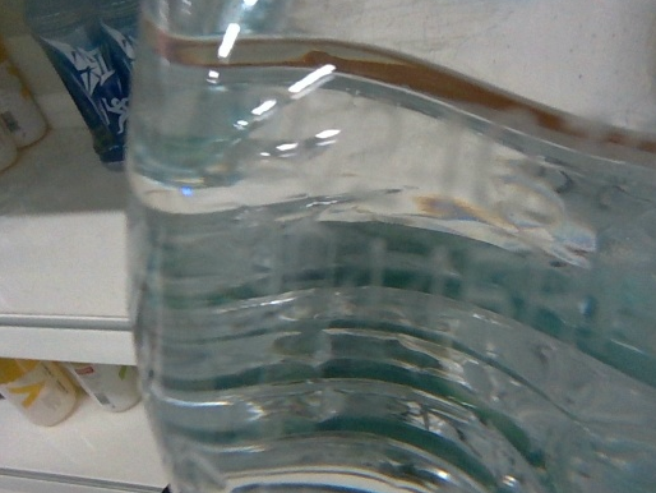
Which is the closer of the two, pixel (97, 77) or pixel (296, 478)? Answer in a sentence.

Of pixel (97, 77) and pixel (296, 478), the shallower in depth is pixel (296, 478).

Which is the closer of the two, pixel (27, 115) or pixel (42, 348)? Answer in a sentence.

Of pixel (27, 115) and pixel (42, 348), the shallower in depth is pixel (42, 348).

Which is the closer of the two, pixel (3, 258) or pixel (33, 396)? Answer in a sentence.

Of pixel (3, 258) and pixel (33, 396), the shallower in depth is pixel (3, 258).

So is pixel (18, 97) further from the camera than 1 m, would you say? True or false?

false

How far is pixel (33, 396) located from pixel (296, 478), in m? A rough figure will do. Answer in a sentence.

Going straight from pixel (33, 396) to pixel (296, 478) covers 0.63 m.

